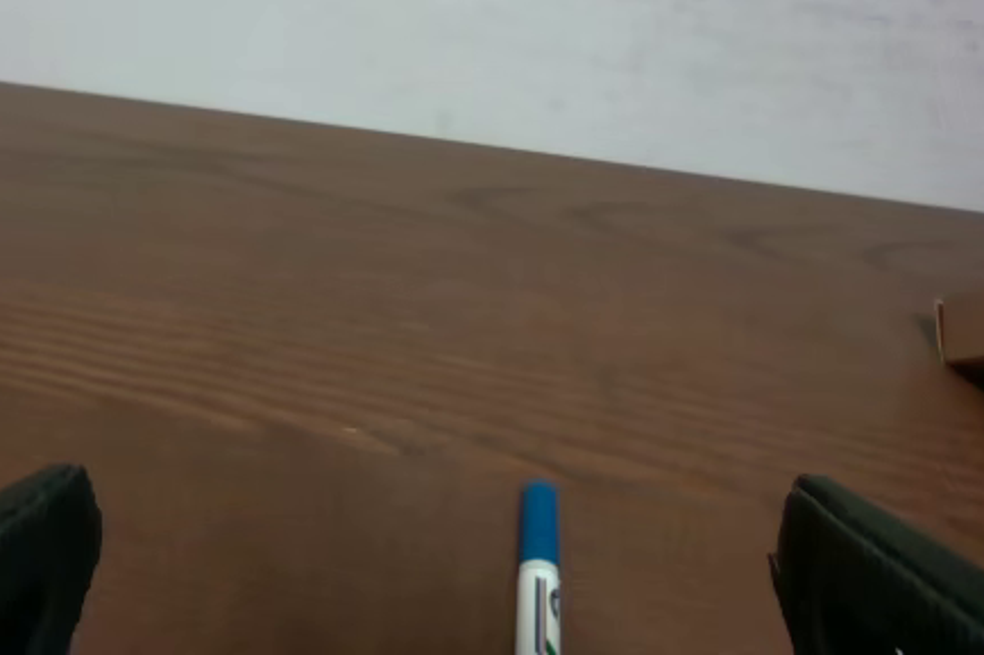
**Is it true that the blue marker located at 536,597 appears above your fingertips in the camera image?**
No.

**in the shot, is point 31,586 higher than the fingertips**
No.

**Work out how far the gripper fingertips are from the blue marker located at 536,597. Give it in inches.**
7.1 in.

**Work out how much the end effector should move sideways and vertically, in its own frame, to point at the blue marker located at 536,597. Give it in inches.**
1.4 in to the right, then 5.7 in down.

